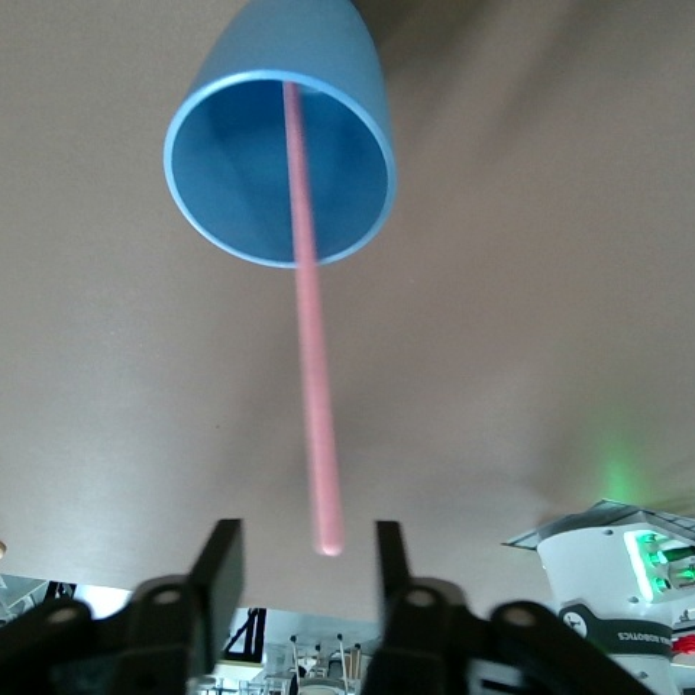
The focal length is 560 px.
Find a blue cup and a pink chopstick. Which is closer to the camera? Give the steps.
Blue cup: at (226, 136), depth ≈ 22.8 cm
Pink chopstick: at (317, 401), depth ≈ 16.8 cm
Comparison: 16.8 < 22.8
Closer: pink chopstick
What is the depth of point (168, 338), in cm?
43.6
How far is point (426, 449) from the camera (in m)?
0.568
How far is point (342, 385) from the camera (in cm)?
47.9
